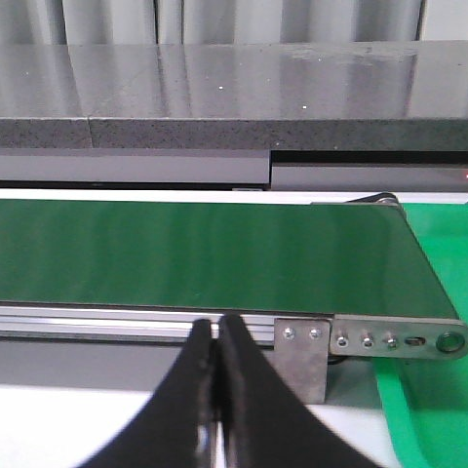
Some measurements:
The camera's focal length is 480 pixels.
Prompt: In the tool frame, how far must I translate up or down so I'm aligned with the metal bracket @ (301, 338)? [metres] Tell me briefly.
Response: Move the gripper 0.091 m down.

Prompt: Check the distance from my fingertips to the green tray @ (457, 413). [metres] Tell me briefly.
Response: It measures 0.241 m.

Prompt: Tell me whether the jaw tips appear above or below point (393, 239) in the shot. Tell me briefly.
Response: The jaw tips appear below point (393, 239) in the shot.

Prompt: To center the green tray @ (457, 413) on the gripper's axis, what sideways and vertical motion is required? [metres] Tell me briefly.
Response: You'd move 0.145 m right and 0.139 m down.

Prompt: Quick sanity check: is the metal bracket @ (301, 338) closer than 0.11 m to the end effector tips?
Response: Nope

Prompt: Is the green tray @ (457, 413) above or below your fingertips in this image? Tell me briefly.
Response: In the image, the green tray @ (457, 413) is below the fingertips.

